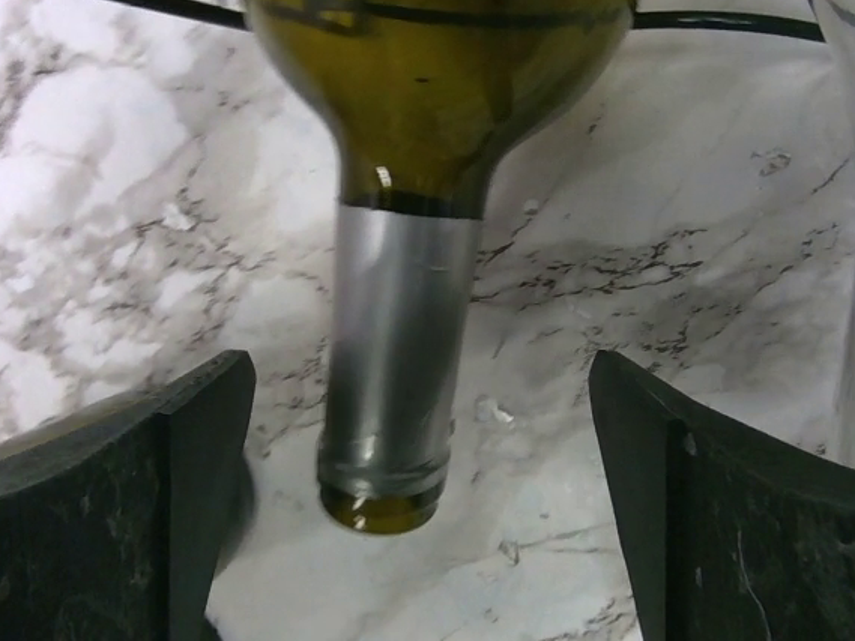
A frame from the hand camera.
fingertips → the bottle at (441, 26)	77 mm.
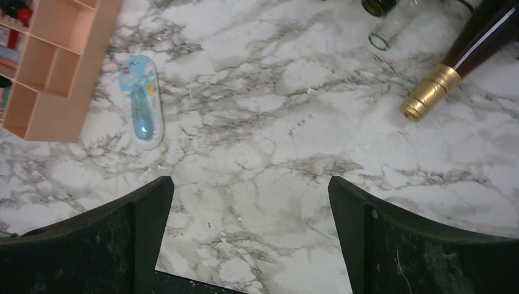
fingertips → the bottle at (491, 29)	304 mm.
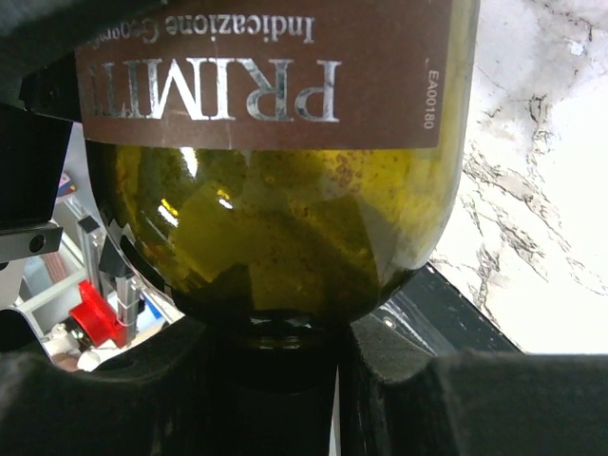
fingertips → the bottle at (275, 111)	91 mm.
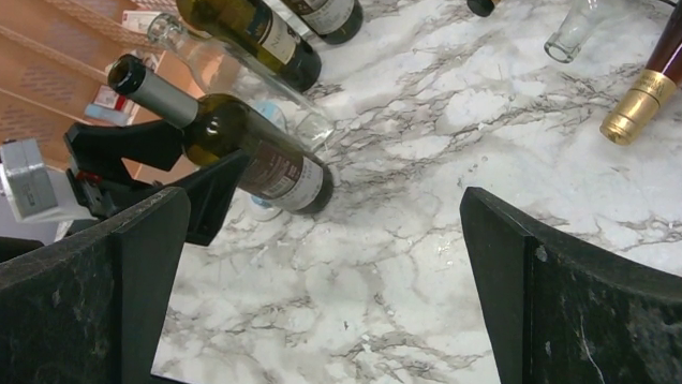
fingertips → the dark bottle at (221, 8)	389 mm.
